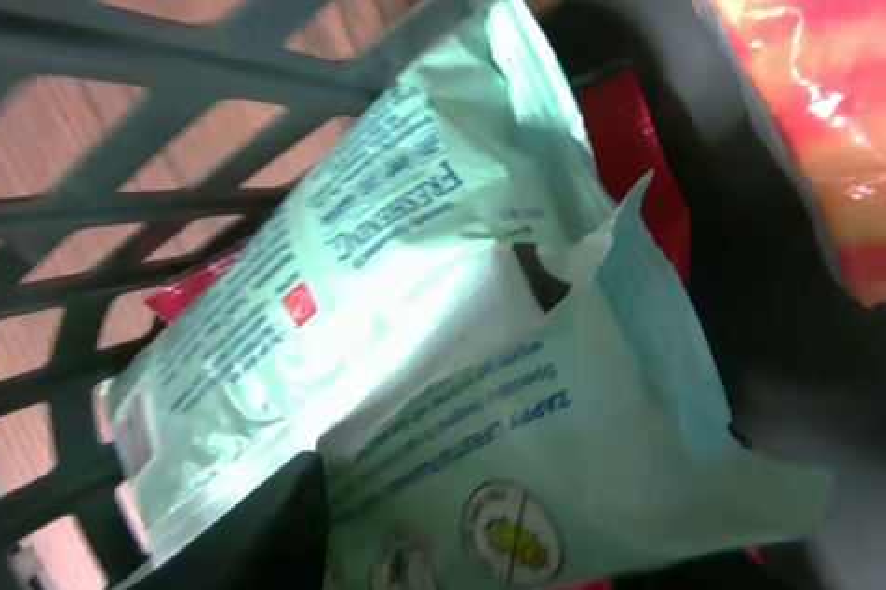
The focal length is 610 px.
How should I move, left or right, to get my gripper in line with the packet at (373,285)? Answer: Left
